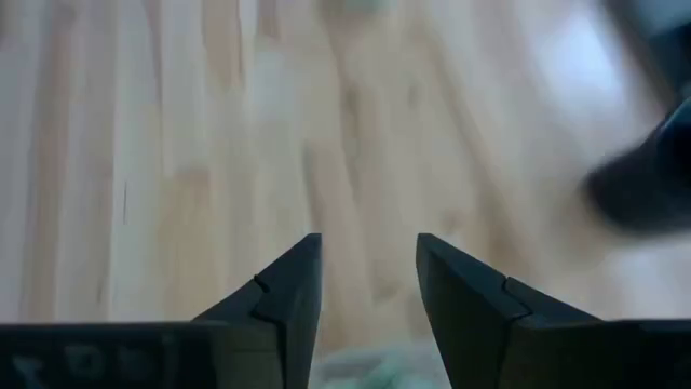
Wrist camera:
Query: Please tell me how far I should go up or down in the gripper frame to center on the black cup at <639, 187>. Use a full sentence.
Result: The up/down offset of the black cup at <639, 187> from the tool axis, in the gripper's frame, is 4.3 cm down.
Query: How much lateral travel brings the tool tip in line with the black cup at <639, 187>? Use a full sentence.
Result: The sideways correction needed to align the end effector with the black cup at <639, 187> is 23.8 cm right.
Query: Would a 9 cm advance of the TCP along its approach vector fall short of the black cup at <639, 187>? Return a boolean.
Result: True
